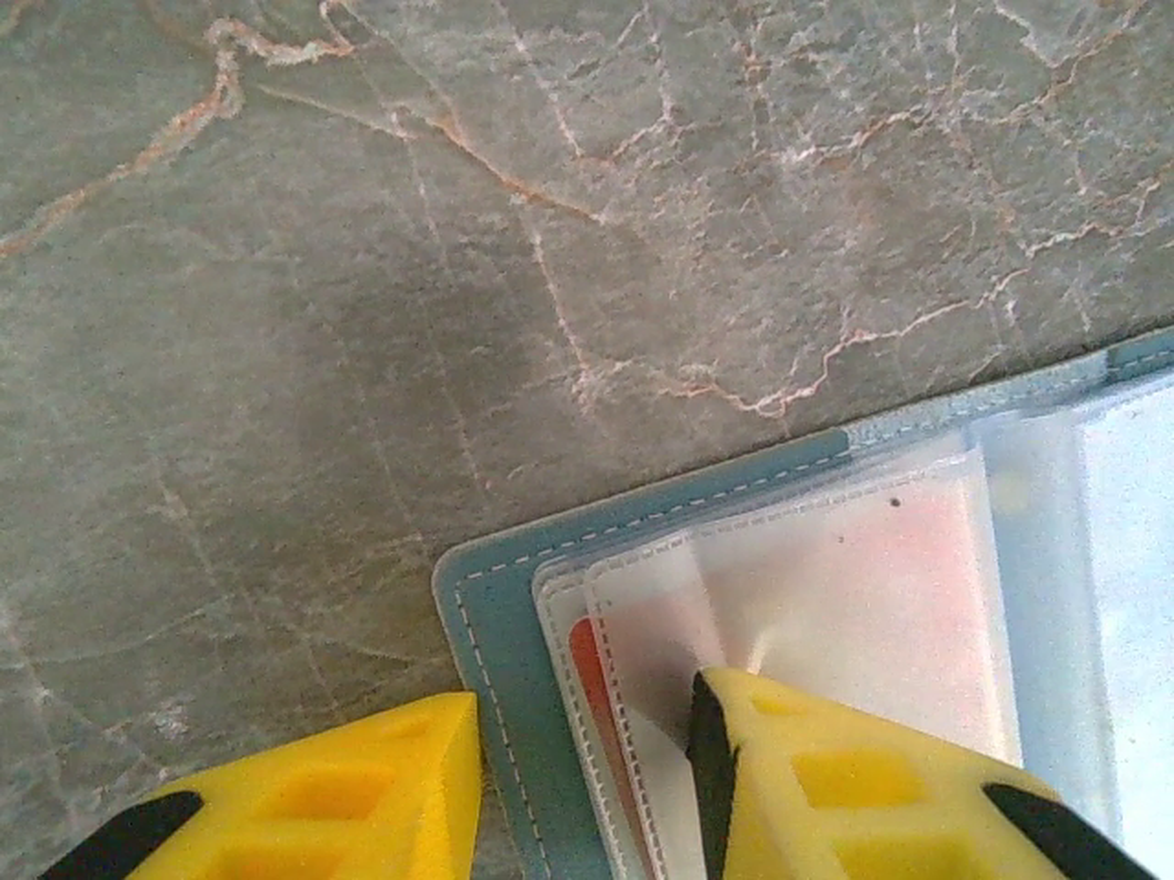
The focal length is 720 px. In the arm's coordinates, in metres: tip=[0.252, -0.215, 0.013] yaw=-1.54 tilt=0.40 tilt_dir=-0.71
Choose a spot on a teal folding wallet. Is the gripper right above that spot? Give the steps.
Teal folding wallet: pixel (483, 582)
Going straight down, the gripper lands at: (584, 702)
Error right in the image ≈ -0.012 m
Error up in the image ≈ 0.017 m
Image right, in the arm's axes = (cos(yaw), sin(yaw)) = (cos(-1.54), sin(-1.54)) = (0.031, -1.000)
Image up, in the arm's axes = (-sin(yaw), cos(yaw)) = (1.000, 0.031)
Move = error right × image right + error up × image up = -0.012 × (0.031, -1.000) + 0.017 × (1.000, 0.031) = (0.017, 0.013) m
New position = tip + move = (0.252, -0.215) + (0.017, 0.013) = (0.269, -0.202) m
Distance to move = √(0.017² + 0.013²) = 0.021 m
Lined up (within 0.02 m)? 0.021 ≥ 0.02, so no
